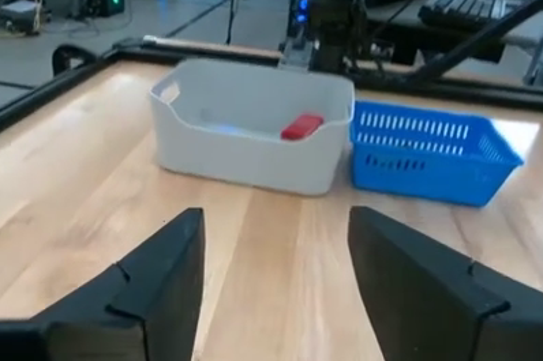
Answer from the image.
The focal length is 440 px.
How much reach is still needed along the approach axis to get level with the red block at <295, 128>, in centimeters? 32.5 centimeters
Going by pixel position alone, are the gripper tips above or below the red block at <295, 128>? below
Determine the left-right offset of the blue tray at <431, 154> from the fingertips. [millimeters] right: 166 millimeters
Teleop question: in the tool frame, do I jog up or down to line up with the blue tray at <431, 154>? down
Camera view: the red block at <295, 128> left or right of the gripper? right
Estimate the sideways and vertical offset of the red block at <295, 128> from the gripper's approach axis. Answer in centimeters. right: 5.0 centimeters, down: 8.1 centimeters
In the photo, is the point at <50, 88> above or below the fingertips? above
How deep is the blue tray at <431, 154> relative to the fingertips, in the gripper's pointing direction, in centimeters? 27.2 centimeters
